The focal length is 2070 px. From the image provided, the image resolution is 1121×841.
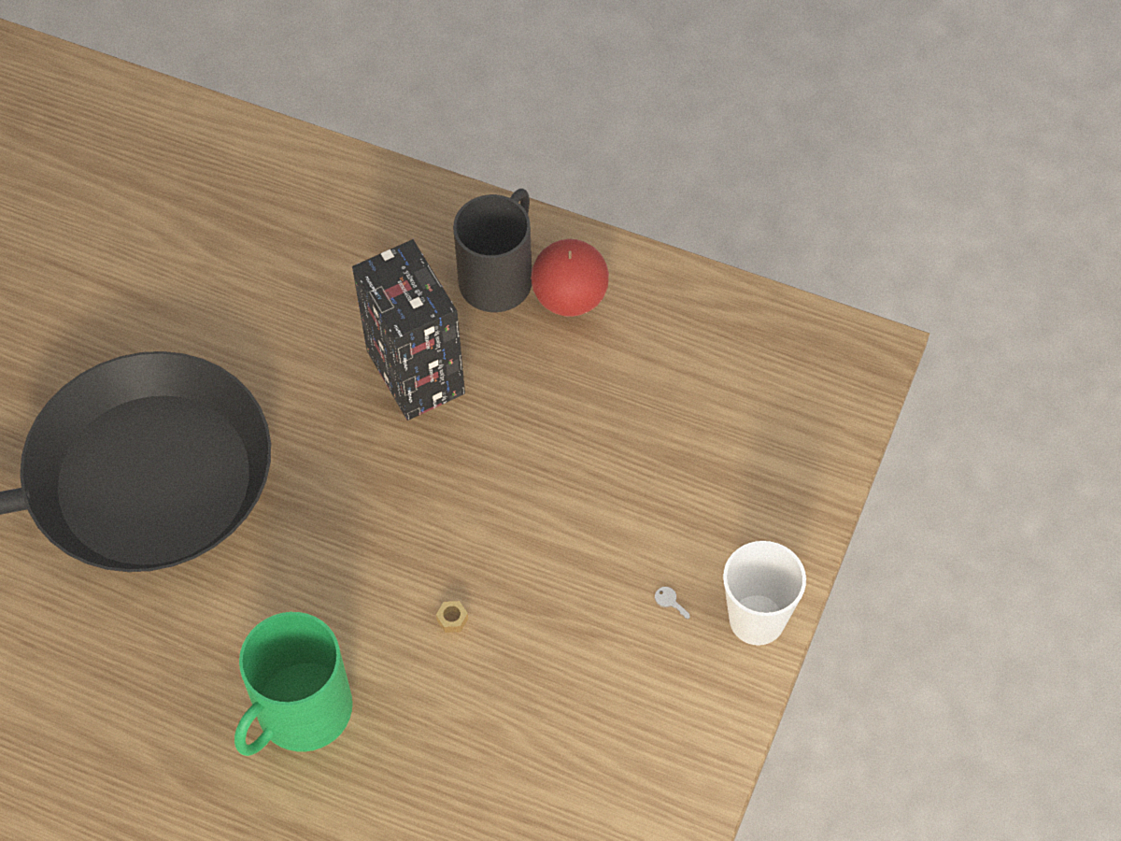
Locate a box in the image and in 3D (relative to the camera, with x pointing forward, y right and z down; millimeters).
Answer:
(410, 329), at (1919, -139, -84)

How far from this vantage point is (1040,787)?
8.822 ft

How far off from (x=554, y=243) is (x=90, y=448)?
1.647ft

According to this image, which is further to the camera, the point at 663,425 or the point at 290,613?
the point at 663,425

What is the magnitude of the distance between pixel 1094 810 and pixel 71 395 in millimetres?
1436

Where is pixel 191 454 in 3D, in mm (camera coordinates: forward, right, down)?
(2029, -361, 33)

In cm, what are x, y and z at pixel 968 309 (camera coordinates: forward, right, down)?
(304.8, 60.0, -16.3)

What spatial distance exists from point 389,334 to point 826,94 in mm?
1496

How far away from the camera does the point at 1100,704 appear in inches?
108.05

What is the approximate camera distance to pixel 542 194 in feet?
10.353

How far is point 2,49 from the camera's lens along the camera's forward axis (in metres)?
2.284

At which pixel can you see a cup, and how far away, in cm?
(762, 590), 194.1 cm

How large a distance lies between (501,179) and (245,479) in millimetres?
1250

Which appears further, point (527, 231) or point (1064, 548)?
point (1064, 548)

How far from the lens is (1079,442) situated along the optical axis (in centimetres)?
293.8

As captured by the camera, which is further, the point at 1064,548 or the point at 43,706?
the point at 1064,548

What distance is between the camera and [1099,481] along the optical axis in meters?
2.907

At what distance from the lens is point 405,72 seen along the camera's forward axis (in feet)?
10.739

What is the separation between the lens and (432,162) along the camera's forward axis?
3.187m
